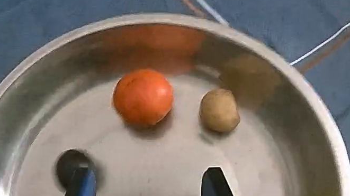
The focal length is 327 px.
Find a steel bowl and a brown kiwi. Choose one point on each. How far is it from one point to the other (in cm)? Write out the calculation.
Steel bowl: at (322, 132), depth ≈ 16.6 cm
Brown kiwi: at (218, 110), depth ≈ 19.0 cm
Gap in the image plane ≈ 5.9 cm
Depth gap = 19.0 - 16.6 = 2.4 cm
Distance = √(gap in the image plane² + depth gap²) = √(5.9² + 2.4²) = 6.4 cm
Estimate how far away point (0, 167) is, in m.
0.196
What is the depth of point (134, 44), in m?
0.212
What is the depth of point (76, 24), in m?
0.244
